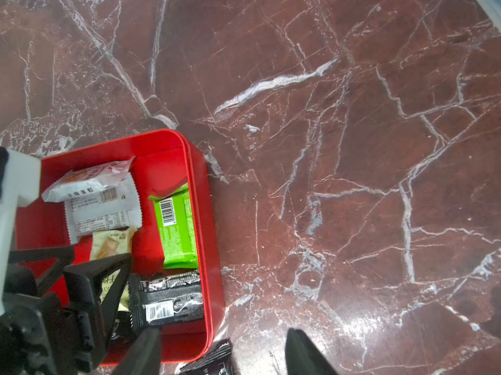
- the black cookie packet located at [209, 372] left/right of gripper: left
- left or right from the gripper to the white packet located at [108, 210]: left
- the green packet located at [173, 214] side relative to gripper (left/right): left
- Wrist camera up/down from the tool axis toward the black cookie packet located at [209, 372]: down
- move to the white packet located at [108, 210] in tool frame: left: 5.0 inches / down: 1.5 inches / forward: 6.8 inches
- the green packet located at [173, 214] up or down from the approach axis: down
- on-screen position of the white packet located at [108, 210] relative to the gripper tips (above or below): above
